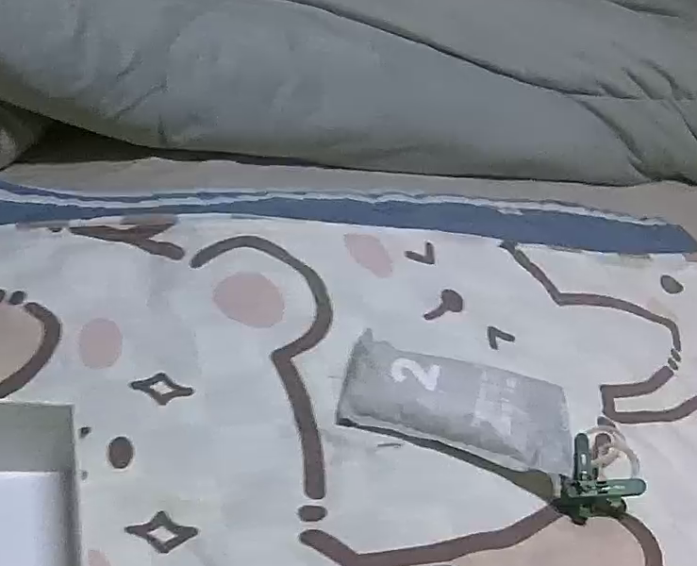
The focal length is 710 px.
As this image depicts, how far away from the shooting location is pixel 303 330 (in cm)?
46.1

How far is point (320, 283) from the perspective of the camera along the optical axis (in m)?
0.49

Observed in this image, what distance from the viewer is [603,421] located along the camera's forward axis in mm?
461

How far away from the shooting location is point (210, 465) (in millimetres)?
369

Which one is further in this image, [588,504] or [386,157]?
[386,157]

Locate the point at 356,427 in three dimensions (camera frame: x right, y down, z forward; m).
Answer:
(0.005, 0.084, 0.409)

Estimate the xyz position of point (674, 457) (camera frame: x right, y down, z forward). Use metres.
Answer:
(0.235, 0.109, 0.448)

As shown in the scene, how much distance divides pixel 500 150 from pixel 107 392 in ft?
1.64

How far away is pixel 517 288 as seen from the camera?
54.0 centimetres

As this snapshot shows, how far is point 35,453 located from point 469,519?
238 millimetres

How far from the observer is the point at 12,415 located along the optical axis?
316mm

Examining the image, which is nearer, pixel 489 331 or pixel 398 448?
pixel 398 448

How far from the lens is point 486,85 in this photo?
2.408 ft

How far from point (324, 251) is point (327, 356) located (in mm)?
91

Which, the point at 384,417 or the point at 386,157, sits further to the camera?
the point at 386,157

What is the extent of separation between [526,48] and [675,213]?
0.26 meters

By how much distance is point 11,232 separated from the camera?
0.48m
